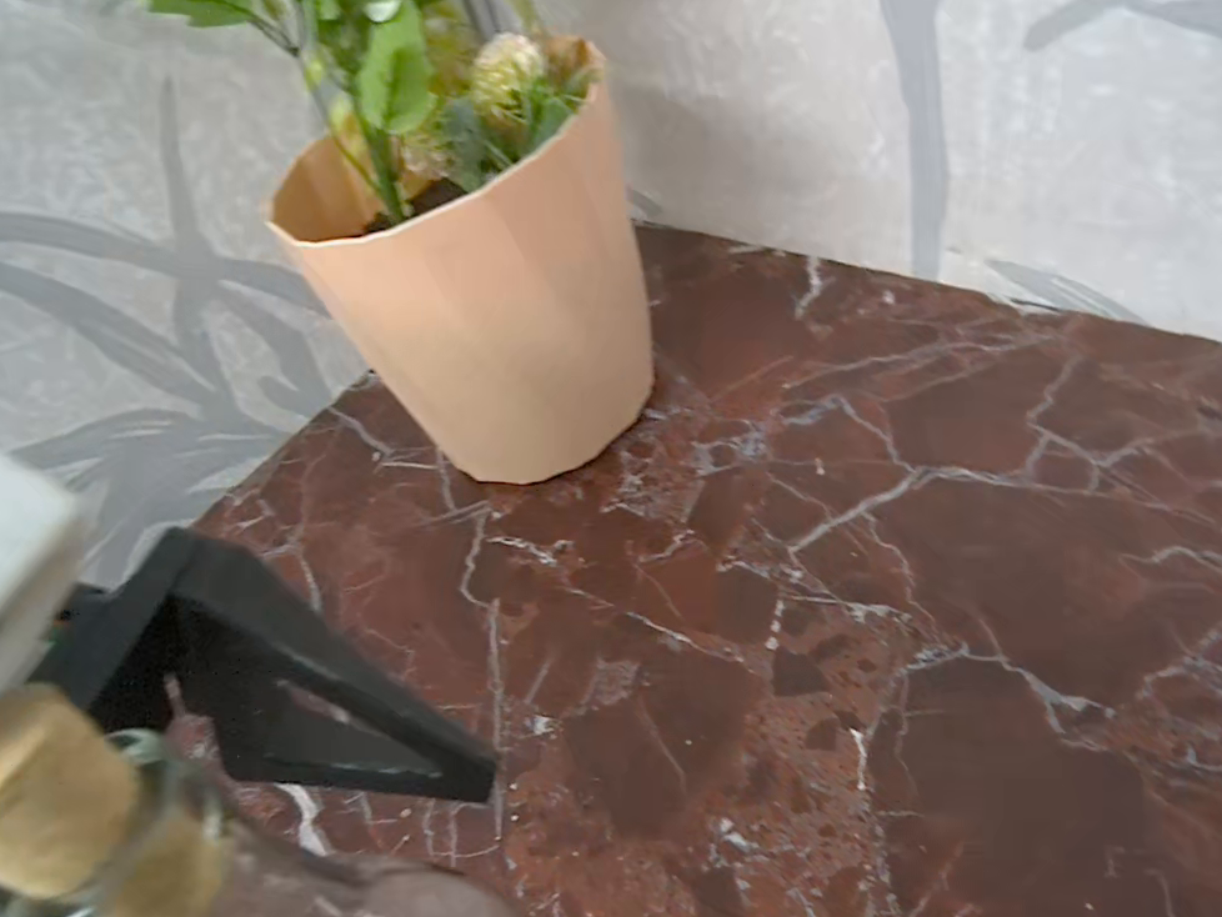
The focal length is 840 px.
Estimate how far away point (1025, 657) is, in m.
0.368
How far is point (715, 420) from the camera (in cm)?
52.8
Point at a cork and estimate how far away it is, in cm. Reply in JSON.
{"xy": [28, 801], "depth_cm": 10.6}
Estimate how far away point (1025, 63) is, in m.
0.438
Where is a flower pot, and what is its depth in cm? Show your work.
Pixel: (486, 301)
Edges: (345, 329), (639, 263)
Size in pixels = sqrt((639 - 345)**2 + (329 - 263)**2) = 301 px
Actual size ~ 16.8 cm
Depth = focal length * actual size / size in pixels = 840 * 16.8 / 301 = 46.9 cm
